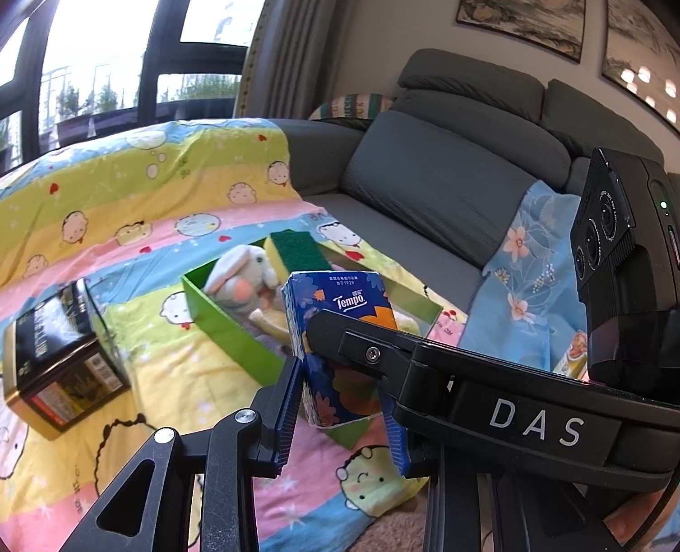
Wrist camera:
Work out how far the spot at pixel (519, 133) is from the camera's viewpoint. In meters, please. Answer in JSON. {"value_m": 0.691}
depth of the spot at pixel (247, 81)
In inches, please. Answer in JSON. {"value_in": 38.2}
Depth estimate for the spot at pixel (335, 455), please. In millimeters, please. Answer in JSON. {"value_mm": 231}
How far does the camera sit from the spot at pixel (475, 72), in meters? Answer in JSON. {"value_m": 0.724}
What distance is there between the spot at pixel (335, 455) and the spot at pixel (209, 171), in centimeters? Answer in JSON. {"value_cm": 64.5}
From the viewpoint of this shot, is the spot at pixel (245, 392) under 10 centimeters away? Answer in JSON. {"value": false}
